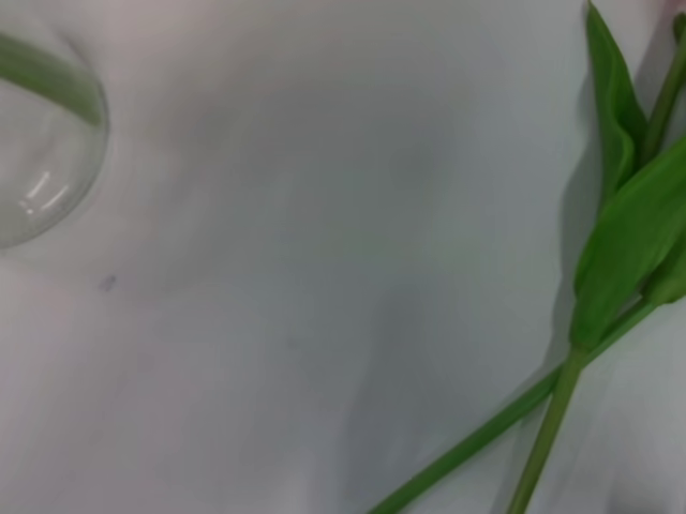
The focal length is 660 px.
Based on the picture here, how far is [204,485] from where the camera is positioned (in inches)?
8.31

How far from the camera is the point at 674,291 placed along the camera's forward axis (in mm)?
203

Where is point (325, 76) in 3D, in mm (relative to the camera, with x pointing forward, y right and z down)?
(213, 0, -56)

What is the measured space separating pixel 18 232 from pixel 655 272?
19.7cm

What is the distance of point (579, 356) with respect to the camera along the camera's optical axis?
8.33 inches

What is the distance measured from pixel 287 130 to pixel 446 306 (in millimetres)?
76

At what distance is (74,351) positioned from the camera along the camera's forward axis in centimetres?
21.0

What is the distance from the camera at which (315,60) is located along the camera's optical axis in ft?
0.698

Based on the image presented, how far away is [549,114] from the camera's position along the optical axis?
215 millimetres

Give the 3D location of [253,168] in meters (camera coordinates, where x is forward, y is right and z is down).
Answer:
(0.212, -0.023, -0.026)

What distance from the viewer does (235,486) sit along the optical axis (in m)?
0.211

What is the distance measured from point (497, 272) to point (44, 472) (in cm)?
15.6

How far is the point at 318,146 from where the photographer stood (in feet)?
0.698

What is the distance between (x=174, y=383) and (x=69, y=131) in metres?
0.086

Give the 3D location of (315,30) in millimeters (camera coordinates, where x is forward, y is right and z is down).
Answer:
(213, -3, -70)

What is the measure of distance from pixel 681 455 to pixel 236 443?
141 millimetres

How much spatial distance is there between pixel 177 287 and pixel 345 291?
2.10 inches

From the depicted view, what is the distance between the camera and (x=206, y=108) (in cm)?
21.2
